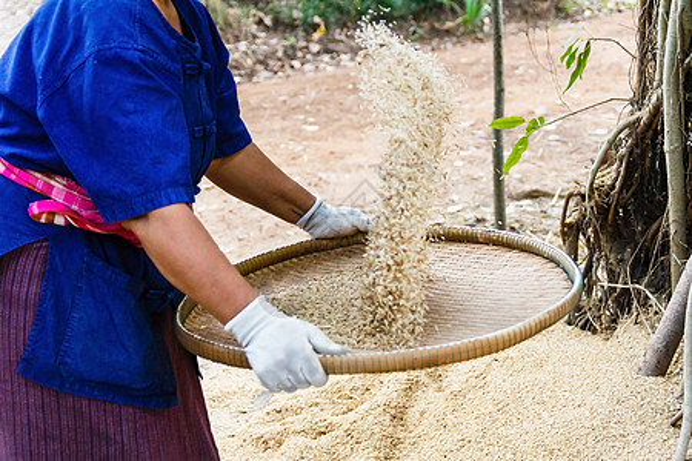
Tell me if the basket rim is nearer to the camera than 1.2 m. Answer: No
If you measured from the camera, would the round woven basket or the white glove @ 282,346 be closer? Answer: white glove
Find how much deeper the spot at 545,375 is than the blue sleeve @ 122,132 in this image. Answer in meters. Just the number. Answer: 0.88
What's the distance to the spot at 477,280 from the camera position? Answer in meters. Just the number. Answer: 2.43
